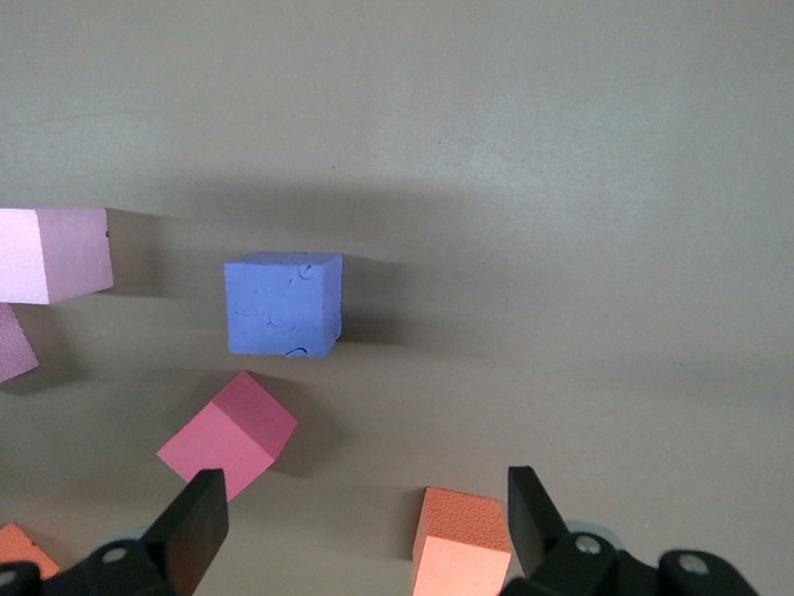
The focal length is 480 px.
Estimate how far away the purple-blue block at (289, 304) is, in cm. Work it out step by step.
Physical span ≈ 7.4 cm
Opposite edges: (228, 303), (340, 306)
Span in the image = √((340 − 228)² + (306 − 303)²) = 112 px
Distance from the camera = focal length × physical span ÷ span in the image = 480 × 7.4 ÷ 112 = 31.7 cm
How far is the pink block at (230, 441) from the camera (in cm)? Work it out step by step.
Physical span ≈ 5.8 cm
Opposite edges: (201, 410), (260, 473)
Span in the image = √((260 − 201)² + (473 − 410)²) = 86 px
Distance from the camera = focal length × physical span ÷ span in the image = 480 × 5.8 ÷ 86 = 32.4 cm
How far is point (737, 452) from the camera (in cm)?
36.2
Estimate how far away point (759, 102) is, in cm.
30.9
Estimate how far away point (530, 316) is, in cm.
34.9
